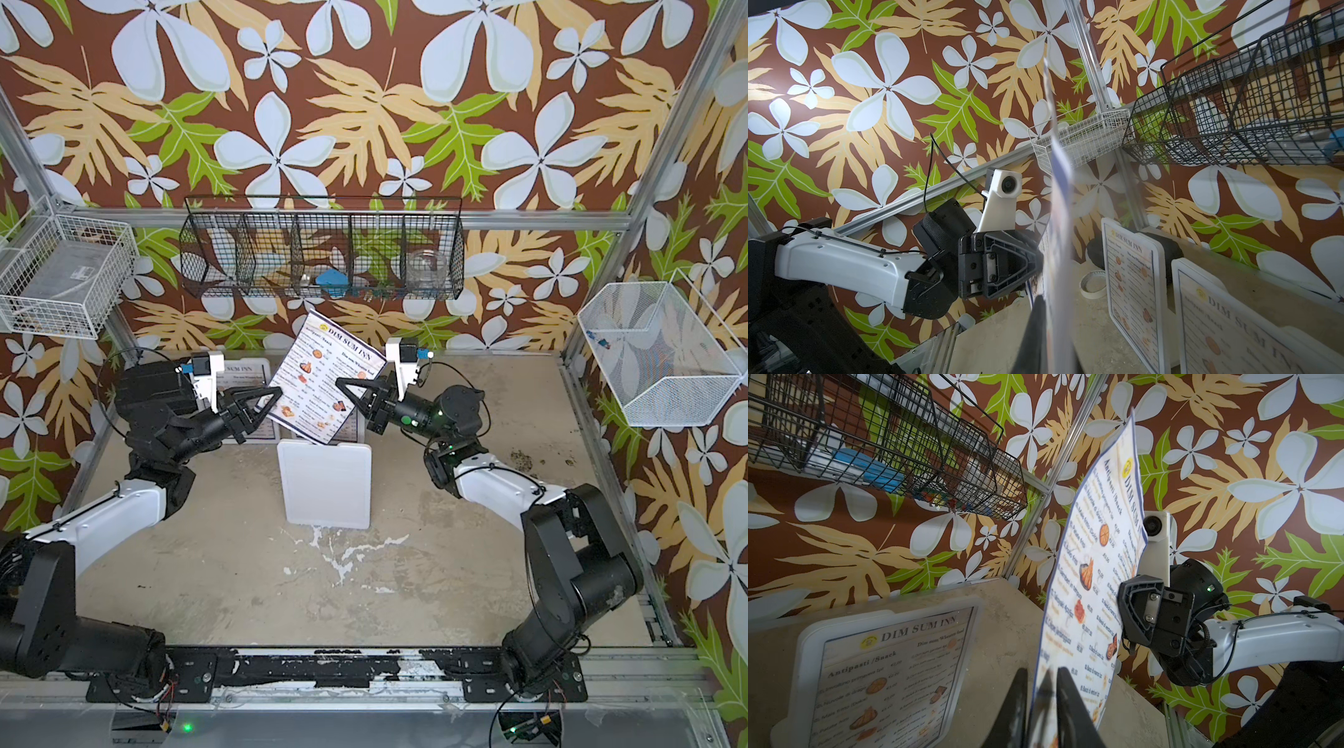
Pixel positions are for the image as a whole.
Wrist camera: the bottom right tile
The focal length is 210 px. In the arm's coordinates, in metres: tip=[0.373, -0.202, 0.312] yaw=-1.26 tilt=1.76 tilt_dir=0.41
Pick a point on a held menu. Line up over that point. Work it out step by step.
Held menu: pixel (1089, 580)
Going straight down, the gripper lands at: (1044, 677)
Gap right in the picture ≈ 0.011 m
Gap up in the picture ≈ 0.038 m
Picture right, in the arm's axes = (cos(yaw), sin(yaw)) = (cos(-1.26), sin(-1.26)) = (0.306, -0.952)
Picture up, in the arm's axes = (-sin(yaw), cos(yaw)) = (0.952, 0.306)
Move = gap right × picture right + gap up × picture up = 0.011 × (0.306, -0.952) + 0.038 × (0.952, 0.306) = (0.040, 0.001) m
Target = tip + move = (0.373, -0.202) + (0.040, 0.001) = (0.413, -0.201) m
Length of the move = √(0.040² + 0.001²) = 0.040 m
Lined up before moving (within 0.02 m)? 0.040 ≥ 0.02, so no
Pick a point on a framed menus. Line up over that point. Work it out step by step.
Framed menus: pixel (892, 671)
Going straight down, the gripper lands at: (1044, 677)
Gap right in the picture ≈ -0.098 m
Gap up in the picture ≈ 0.093 m
Picture right, in the arm's axes = (cos(yaw), sin(yaw)) = (cos(-1.26), sin(-1.26)) = (0.306, -0.952)
Picture up, in the arm's axes = (-sin(yaw), cos(yaw)) = (0.952, 0.306)
Move = gap right × picture right + gap up × picture up = -0.098 × (0.306, -0.952) + 0.093 × (0.952, 0.306) = (0.059, 0.122) m
Target = tip + move = (0.373, -0.202) + (0.059, 0.122) = (0.432, -0.080) m
Length of the move = √(0.059² + 0.122²) = 0.136 m
Lined up before moving (within 0.02 m)? 0.136 ≥ 0.02, so no
